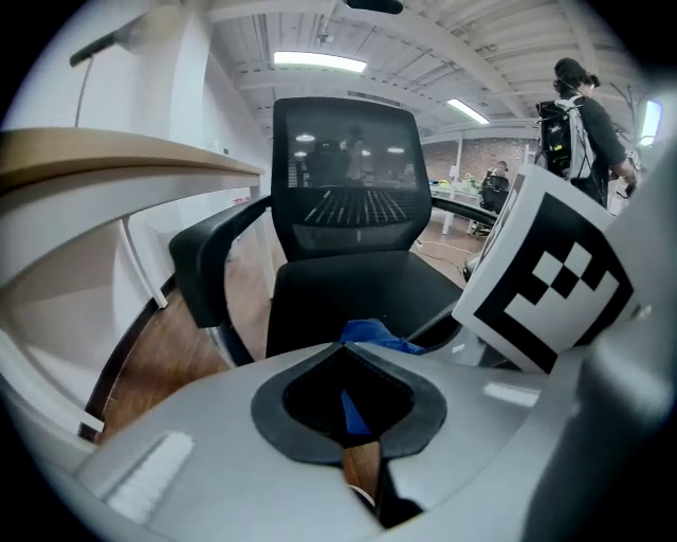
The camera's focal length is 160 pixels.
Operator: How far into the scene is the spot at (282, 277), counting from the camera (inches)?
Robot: 17.0
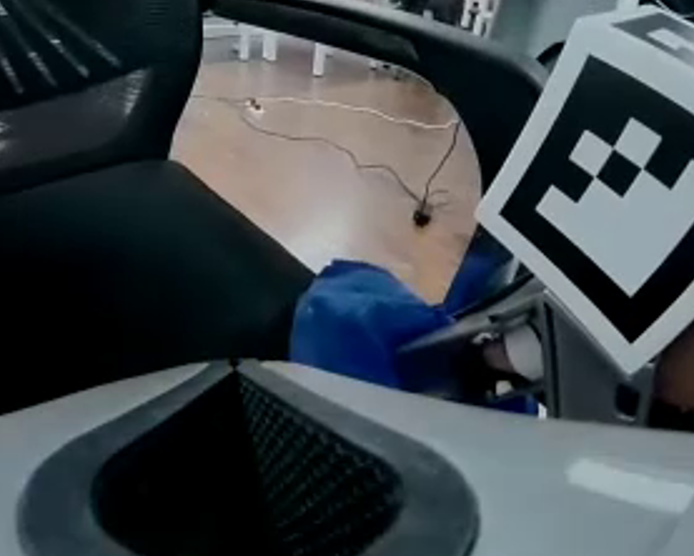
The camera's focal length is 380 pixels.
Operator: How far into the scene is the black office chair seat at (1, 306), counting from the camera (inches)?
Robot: 8.5
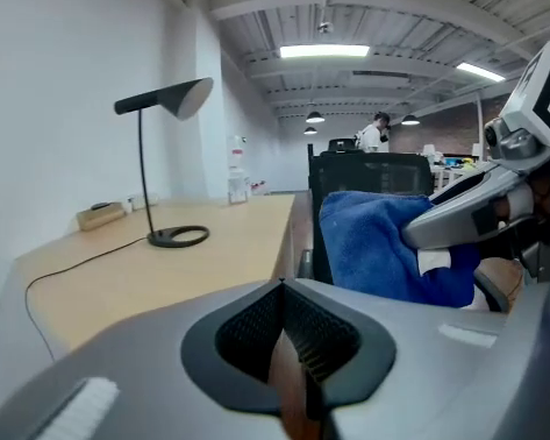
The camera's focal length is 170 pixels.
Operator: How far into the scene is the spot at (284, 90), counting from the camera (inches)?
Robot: 161.2
